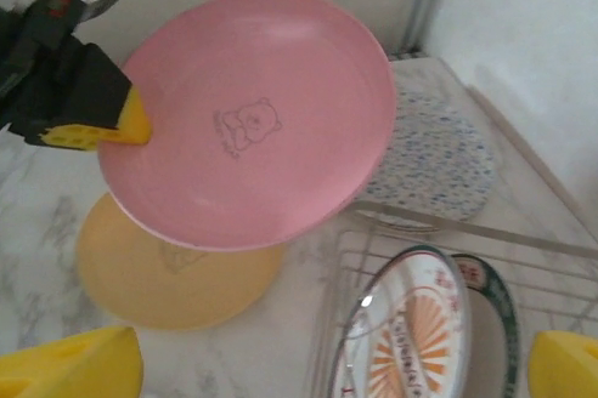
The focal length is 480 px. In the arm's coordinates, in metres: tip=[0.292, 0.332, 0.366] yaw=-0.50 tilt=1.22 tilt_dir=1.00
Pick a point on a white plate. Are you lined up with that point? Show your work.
White plate: pixel (400, 365)
Going straight down, the gripper lands: below the image
Error right in the image ~ 0.094 m
Error up in the image ~ 0.103 m
Image right, in the arm's axes = (cos(yaw), sin(yaw)) = (cos(-0.50), sin(-0.50)) = (0.878, -0.479)
Image up, in the arm's axes = (-sin(yaw), cos(yaw)) = (0.479, 0.878)
Move = error right * image right + error up * image up = 0.094 * (0.878, -0.479) + 0.103 * (0.479, 0.878) = (0.132, 0.045) m
Goal = tip + move = (0.292, 0.332) + (0.132, 0.045) = (0.424, 0.377) m
Distance to move = sqrt(0.132**2 + 0.045**2) = 0.139 m
Lined up (within 0.02 m)? 0.139 >= 0.02, so no
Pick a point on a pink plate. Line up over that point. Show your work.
Pink plate: pixel (249, 117)
Going straight down, the gripper lands: below the image
Error right in the image ~ -0.038 m
Error up in the image ~ 0.223 m
Image right, in the arm's axes = (cos(yaw), sin(yaw)) = (cos(-0.50), sin(-0.50)) = (0.878, -0.479)
Image up, in the arm's axes = (-sin(yaw), cos(yaw)) = (0.479, 0.878)
Move = error right * image right + error up * image up = -0.038 * (0.878, -0.479) + 0.223 * (0.479, 0.878) = (0.073, 0.214) m
Goal = tip + move = (0.292, 0.332) + (0.073, 0.214) = (0.365, 0.546) m
Distance to move = sqrt(0.073**2 + 0.214**2) = 0.226 m
Already lined up (within 0.02 m)? 0.226 >= 0.02, so no
